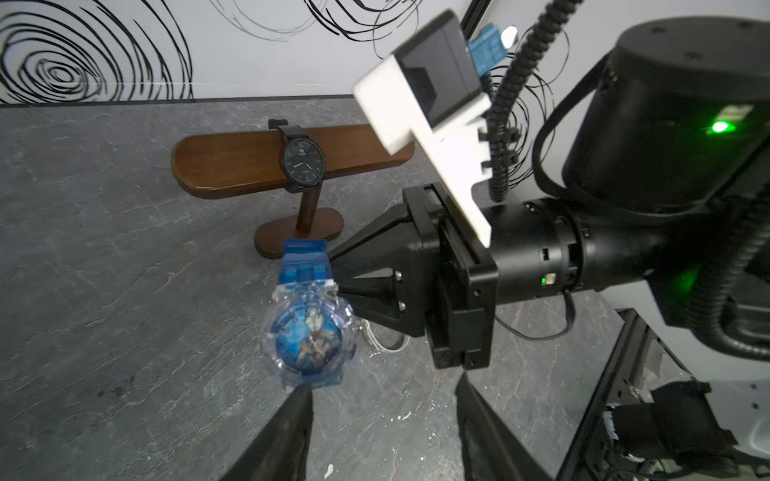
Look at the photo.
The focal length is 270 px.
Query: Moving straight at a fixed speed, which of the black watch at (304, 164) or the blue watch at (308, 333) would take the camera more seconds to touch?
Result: the black watch
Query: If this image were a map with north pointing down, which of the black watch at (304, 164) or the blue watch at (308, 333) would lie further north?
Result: the blue watch
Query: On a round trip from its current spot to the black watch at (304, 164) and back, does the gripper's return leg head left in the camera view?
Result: no
